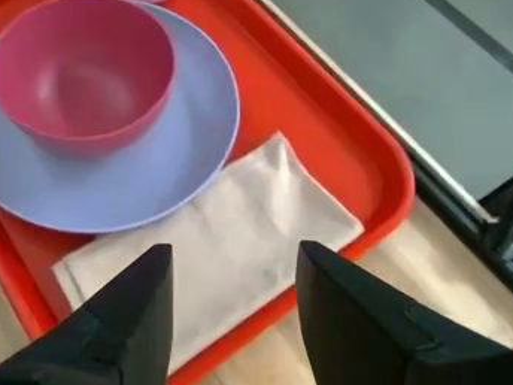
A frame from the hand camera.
Would moving the gripper 60 cm in its pointing direction leave it still before the napkin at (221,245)? Write 1 for yes and 0 for no.
0
